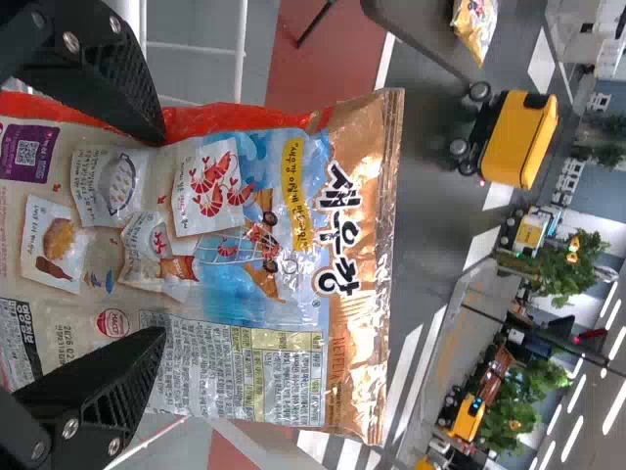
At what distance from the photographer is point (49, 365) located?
20.0 cm

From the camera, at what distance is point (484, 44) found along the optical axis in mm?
1011

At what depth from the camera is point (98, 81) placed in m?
0.120

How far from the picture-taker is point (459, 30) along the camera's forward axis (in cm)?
92.1

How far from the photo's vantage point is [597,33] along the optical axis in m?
5.486

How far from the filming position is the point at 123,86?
0.131m

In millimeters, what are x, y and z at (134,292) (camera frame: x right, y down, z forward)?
(-97, 32, 205)

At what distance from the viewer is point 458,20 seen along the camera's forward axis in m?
0.893

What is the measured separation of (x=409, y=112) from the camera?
2.774 metres

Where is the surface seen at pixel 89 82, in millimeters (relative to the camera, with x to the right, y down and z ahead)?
(-72, -47, 120)

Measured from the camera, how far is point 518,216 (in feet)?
22.812
